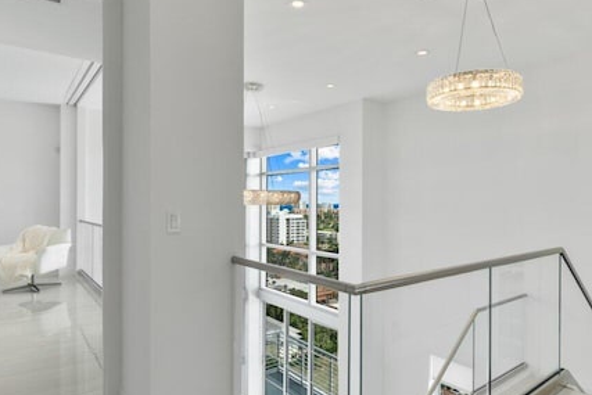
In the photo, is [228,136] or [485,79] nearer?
[228,136]

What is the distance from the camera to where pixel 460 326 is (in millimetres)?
2831

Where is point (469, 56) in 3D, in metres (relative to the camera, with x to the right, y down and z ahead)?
(1.93, -1.56, 4.55)

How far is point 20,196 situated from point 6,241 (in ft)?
2.62

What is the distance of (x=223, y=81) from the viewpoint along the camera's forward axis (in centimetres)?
240

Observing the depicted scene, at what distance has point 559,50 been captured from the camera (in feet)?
14.2

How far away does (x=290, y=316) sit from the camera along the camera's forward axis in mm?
7701

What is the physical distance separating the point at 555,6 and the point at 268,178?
6.85m

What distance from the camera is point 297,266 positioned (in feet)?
28.9

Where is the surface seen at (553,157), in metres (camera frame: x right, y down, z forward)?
(2.94, -0.46, 4.57)

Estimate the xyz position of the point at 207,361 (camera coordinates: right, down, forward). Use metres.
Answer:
(-0.48, 0.90, 2.32)

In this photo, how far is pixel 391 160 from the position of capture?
673 cm

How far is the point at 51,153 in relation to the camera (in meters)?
7.77

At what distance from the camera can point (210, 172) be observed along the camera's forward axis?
2.35 metres

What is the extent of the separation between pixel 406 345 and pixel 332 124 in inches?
202

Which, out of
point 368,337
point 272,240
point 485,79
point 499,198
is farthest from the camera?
point 272,240

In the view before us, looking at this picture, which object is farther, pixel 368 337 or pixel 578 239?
pixel 578 239

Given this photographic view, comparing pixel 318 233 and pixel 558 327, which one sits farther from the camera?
pixel 318 233

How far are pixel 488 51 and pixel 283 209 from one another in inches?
219

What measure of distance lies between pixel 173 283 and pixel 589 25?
4.18m

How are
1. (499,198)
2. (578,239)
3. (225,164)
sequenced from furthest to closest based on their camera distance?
1. (499,198)
2. (578,239)
3. (225,164)

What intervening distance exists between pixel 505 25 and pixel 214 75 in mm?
2888

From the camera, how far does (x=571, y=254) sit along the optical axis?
14.3 feet
